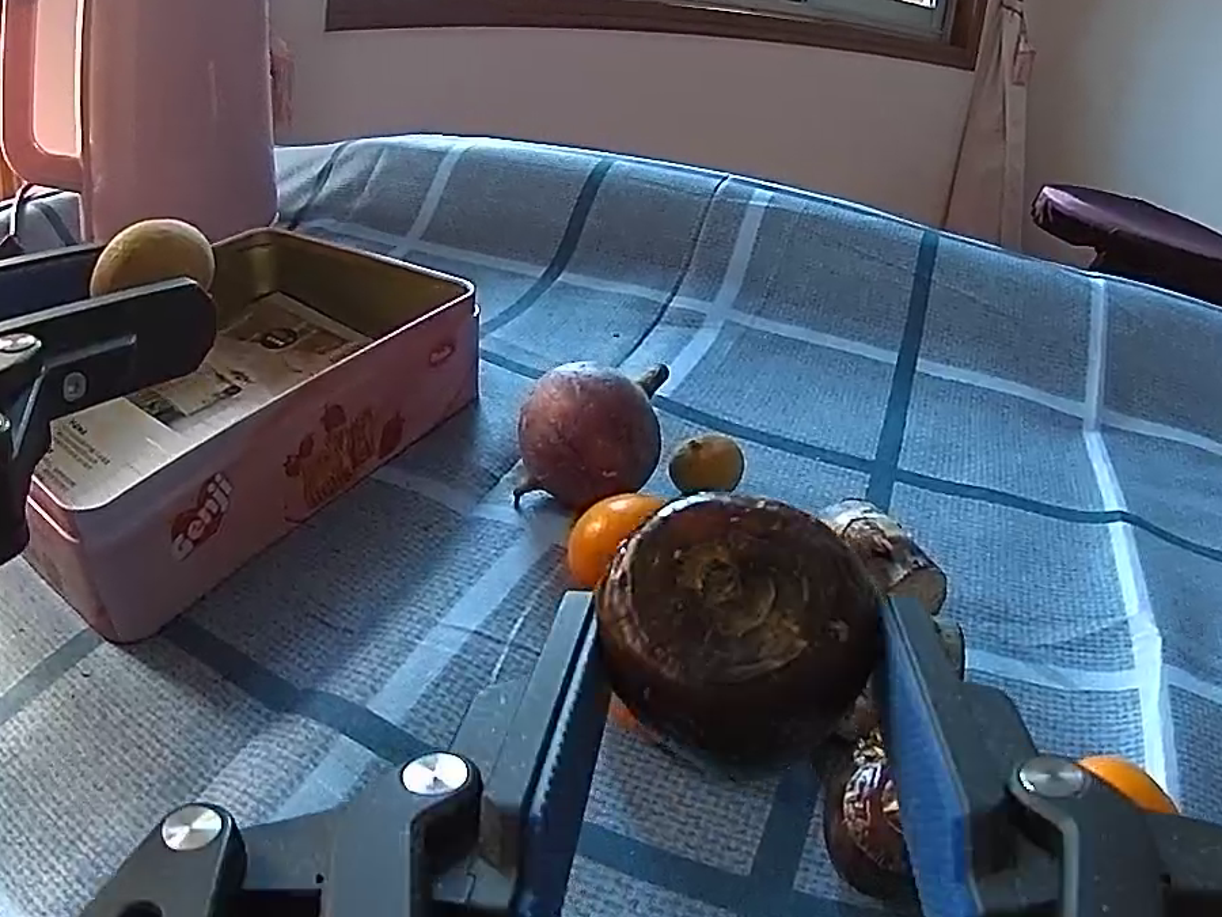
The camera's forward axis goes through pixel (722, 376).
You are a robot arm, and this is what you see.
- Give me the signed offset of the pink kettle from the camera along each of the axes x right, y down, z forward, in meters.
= -0.338, -0.165, 0.381
